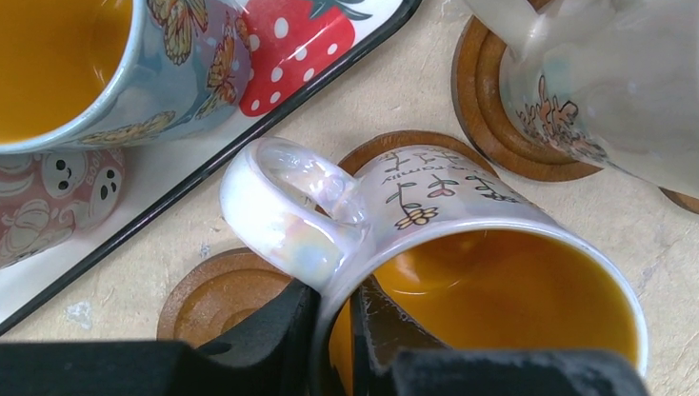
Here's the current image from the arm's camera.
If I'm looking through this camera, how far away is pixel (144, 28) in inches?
4.0 inches

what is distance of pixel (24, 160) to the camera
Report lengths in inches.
5.8 inches

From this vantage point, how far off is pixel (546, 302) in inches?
5.6 inches

